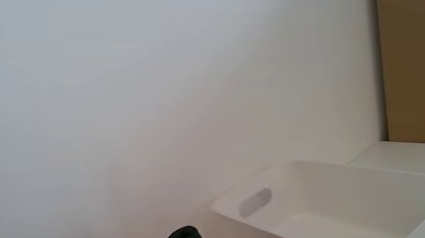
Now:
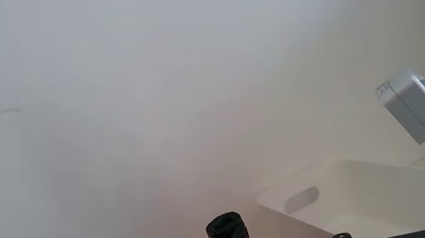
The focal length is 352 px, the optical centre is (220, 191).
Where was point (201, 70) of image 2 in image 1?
[145, 78]
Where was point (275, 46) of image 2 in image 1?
[218, 51]
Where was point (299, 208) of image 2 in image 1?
[253, 211]
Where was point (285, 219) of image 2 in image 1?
[242, 226]
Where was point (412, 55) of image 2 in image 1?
[348, 55]
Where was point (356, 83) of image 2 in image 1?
[298, 84]
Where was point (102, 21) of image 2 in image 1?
[33, 30]
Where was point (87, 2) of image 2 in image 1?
[13, 8]
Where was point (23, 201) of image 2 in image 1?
out of view
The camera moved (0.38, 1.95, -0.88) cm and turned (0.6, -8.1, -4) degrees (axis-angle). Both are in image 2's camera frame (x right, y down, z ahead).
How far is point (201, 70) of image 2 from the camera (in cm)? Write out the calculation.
Match in image 1: (145, 78)
Lens distortion: small
Corrected for the turn = (145, 78) rotated by (-0.6, 8.1, 4) degrees = (204, 81)
Disparity in y = 81 − 70 = 11 px
Pixels from centre = 81 − 191 = -110 px
Depth = (focal length × move down − pixels from centre × move ahead) / disparity = (352 × 1.95 − (-110) × (-0.88)) / 11 = (686.4 − 96.8) / 11 = 589.6 / 11 = 53.6 cm
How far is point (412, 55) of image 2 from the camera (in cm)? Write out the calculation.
Match in image 1: (348, 55)
Lens distortion: small
Corrected for the turn = (348, 55) rotated by (-0.6, 8.1, 4) degrees = (417, 62)
Disparity in y = 62 − 55 = 7 px, too small to triangulate
Depth ≈ 75.3 cm
